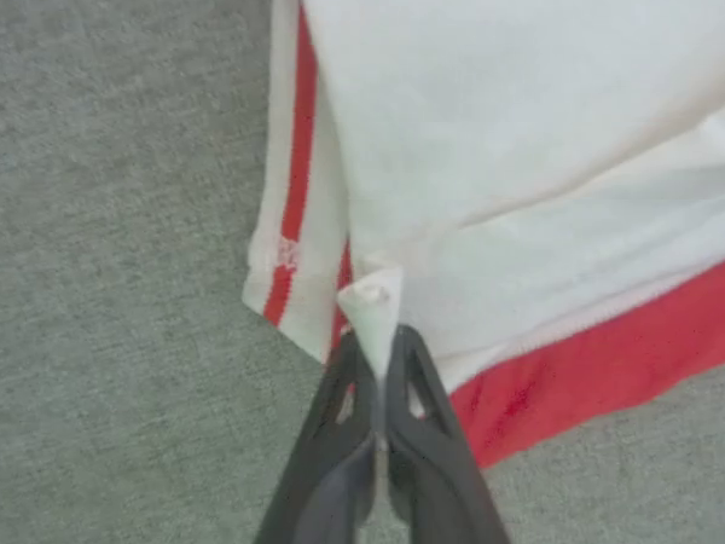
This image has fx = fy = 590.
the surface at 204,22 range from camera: 10.3 cm
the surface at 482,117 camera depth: 10.3 cm
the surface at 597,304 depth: 11.0 cm
